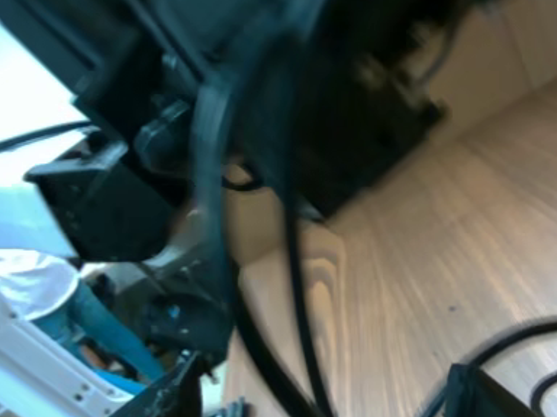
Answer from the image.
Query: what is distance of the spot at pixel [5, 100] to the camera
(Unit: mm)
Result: It's roughly 2340 mm from the lens.
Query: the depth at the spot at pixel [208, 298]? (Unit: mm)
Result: It's about 2290 mm away.
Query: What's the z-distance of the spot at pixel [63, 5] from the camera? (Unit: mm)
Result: Approximately 197 mm.
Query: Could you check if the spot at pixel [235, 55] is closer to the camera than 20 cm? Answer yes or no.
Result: Yes
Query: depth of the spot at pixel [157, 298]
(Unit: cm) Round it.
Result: It's roughly 240 cm from the lens.
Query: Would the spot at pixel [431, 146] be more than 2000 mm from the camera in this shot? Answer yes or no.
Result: No
